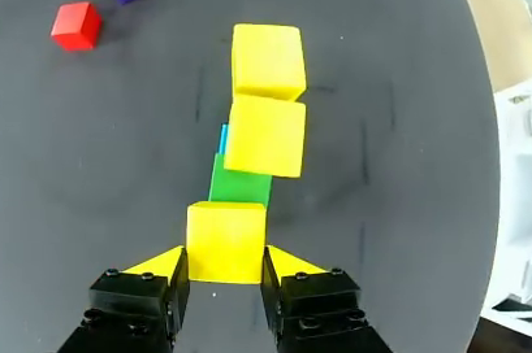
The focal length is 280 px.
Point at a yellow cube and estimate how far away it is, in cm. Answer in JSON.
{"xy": [226, 242], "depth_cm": 9.5}
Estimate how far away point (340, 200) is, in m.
0.196
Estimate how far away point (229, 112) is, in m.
0.199
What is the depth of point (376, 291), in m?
0.188
